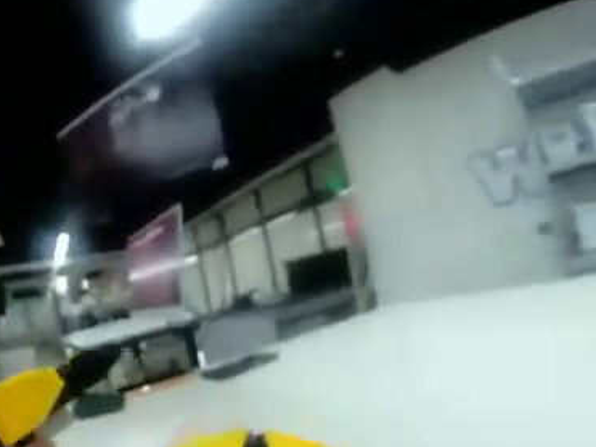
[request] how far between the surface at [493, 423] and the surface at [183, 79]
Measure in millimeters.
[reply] Roughly 848 mm
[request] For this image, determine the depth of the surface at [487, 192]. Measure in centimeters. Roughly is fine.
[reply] Roughly 242 cm
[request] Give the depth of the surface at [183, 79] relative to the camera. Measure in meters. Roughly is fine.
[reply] Roughly 0.73 m
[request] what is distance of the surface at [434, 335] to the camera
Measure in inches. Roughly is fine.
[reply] Roughly 25 in
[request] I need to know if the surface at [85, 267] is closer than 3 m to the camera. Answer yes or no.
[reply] No
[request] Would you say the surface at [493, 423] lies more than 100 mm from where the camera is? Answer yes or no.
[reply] Yes
